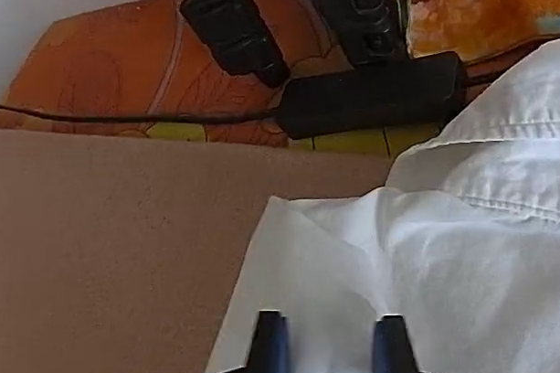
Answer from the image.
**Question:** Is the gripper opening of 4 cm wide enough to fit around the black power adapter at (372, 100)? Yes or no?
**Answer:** Yes

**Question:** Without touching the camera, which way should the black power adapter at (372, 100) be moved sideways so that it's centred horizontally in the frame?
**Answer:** Left

